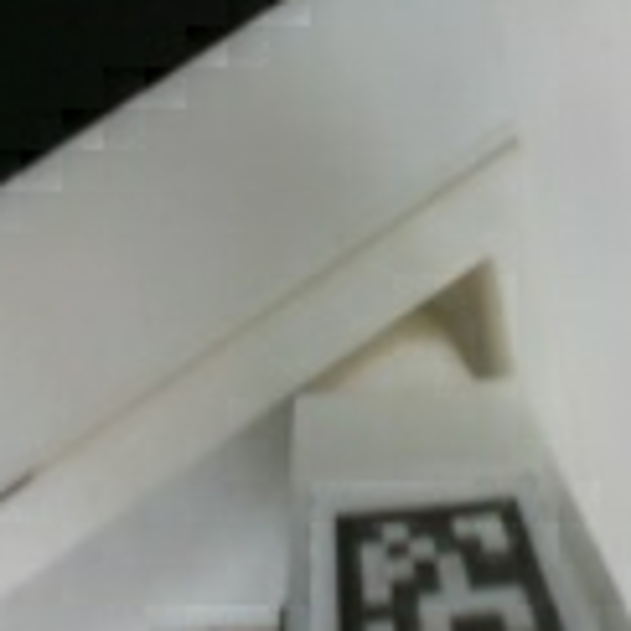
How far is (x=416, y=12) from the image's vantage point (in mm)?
105

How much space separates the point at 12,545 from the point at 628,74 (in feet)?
0.290

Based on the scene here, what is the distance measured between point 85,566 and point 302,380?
0.163 ft

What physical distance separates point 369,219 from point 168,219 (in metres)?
0.026

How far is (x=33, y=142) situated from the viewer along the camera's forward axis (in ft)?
0.440

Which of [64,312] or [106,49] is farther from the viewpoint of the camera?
[106,49]

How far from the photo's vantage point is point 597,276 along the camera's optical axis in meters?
0.109

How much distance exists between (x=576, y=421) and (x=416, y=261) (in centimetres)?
2.6

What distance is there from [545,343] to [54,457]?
0.066 metres

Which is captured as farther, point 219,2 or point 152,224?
point 219,2

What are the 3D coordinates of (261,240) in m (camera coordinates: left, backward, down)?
(0.007, -0.109, -0.006)

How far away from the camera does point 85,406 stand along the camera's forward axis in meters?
0.111

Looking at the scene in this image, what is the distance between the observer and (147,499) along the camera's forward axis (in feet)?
0.456

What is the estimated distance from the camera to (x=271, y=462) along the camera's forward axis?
0.454 feet

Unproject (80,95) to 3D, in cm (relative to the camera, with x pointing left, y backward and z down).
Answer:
(3.7, -13.3, -2.0)

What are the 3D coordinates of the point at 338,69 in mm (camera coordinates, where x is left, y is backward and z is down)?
(-3, -106, -18)

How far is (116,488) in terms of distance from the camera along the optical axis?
0.111 meters

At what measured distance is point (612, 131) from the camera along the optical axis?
107 mm

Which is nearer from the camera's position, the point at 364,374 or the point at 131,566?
the point at 364,374

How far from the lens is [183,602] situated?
0.462 ft
